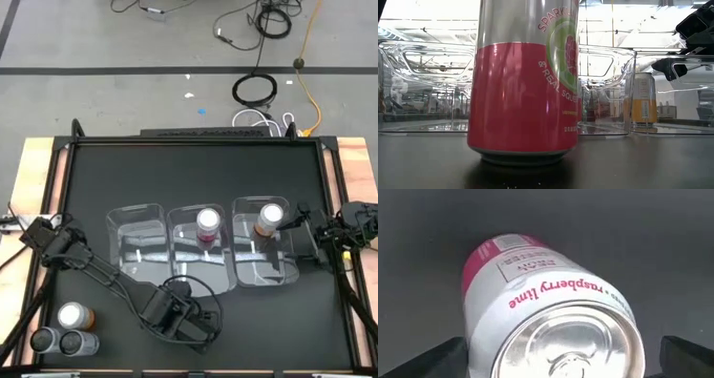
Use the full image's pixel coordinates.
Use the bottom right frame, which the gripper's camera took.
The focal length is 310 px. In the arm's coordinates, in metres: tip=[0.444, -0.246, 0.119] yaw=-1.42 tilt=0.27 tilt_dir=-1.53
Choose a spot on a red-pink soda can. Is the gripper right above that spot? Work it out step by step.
Red-pink soda can: pixel (552, 360)
Spot straight below the gripper: (564, 350)
Error right in the picture ≈ -0.005 m
Error up in the picture ≈ 0.000 m
Picture right, in the arm's axes = (cos(yaw), sin(yaw)) = (cos(-1.42), sin(-1.42)) = (0.150, -0.989)
Picture up, in the arm's axes = (-sin(yaw), cos(yaw)) = (0.989, 0.150)
Move = error right × picture right + error up × picture up = -0.005 × (0.150, -0.989) + 0.000 × (0.989, 0.150) = (-0.001, 0.005) m
New position = tip + move = (0.444, -0.246) + (-0.001, 0.005) = (0.443, -0.241) m
Distance to move = √((-0.001)² + 0.005²) = 0.005 m
Lined up (within 0.02 m)? 0.005 < 0.02, so yes
